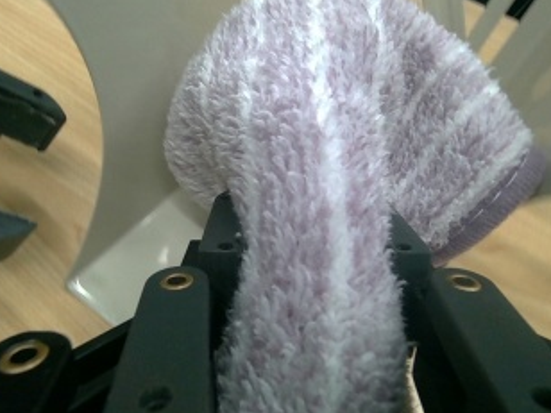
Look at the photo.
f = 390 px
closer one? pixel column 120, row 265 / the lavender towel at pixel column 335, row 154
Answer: The lavender towel at pixel column 335, row 154
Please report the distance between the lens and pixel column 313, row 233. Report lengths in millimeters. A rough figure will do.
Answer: About 71 mm
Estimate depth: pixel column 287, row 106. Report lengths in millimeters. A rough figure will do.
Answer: About 81 mm
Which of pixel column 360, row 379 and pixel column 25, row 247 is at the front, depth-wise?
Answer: Pixel column 360, row 379
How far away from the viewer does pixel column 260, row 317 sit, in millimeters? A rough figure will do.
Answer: About 67 mm
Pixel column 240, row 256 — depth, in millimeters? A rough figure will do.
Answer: About 76 mm
